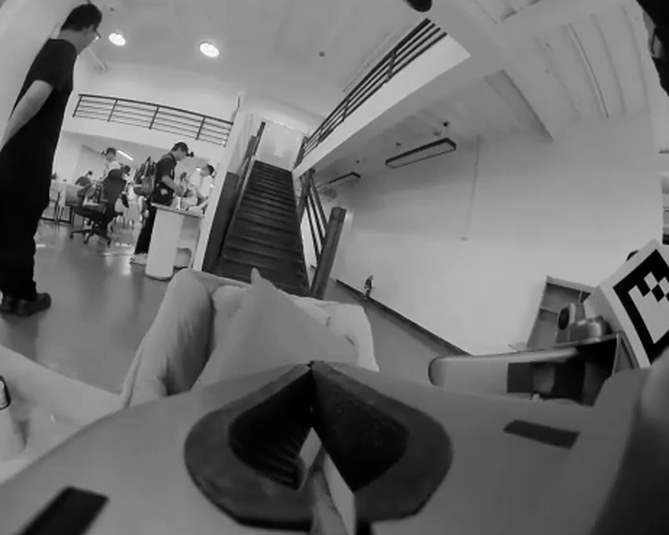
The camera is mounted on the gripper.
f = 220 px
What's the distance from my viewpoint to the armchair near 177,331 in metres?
0.44m.

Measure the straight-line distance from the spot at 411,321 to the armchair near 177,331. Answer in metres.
3.10m.

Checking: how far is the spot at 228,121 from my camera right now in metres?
4.78m.

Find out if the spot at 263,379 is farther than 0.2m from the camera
No.

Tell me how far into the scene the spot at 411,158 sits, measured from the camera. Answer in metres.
2.82m.

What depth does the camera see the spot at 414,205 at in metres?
3.37m.

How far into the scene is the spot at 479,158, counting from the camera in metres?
2.42m.

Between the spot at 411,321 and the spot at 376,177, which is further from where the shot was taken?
The spot at 376,177.

